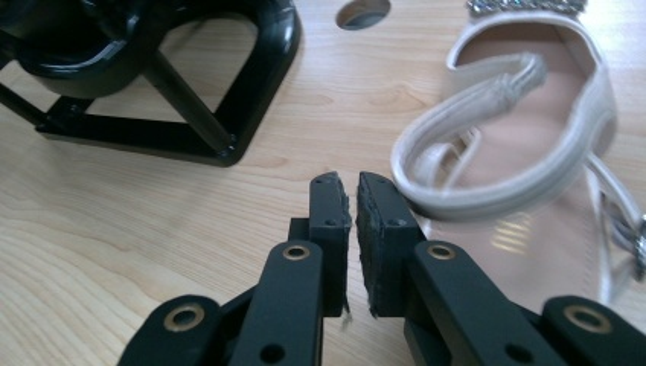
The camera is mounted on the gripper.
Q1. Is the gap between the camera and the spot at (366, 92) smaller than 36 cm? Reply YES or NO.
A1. YES

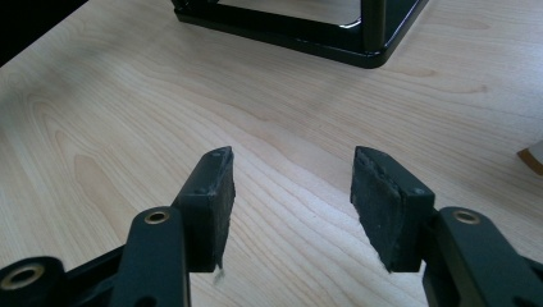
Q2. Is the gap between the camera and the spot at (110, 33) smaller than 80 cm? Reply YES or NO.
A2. YES

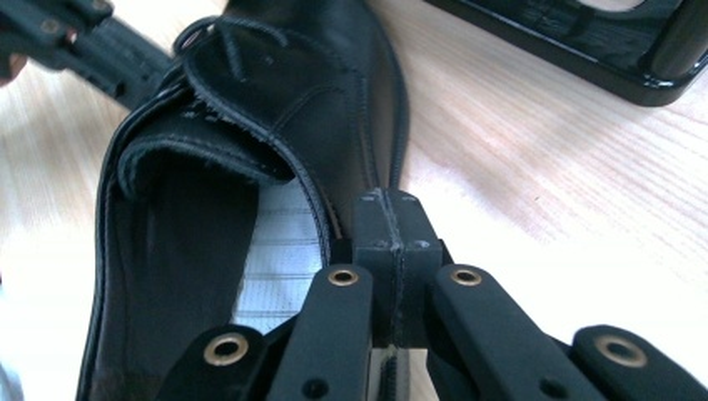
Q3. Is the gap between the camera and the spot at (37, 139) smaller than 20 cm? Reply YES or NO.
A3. NO

